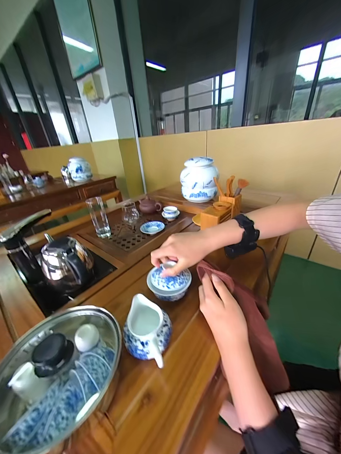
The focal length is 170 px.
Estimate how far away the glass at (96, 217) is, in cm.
73.4
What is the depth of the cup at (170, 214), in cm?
82.1
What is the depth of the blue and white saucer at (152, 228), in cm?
75.1
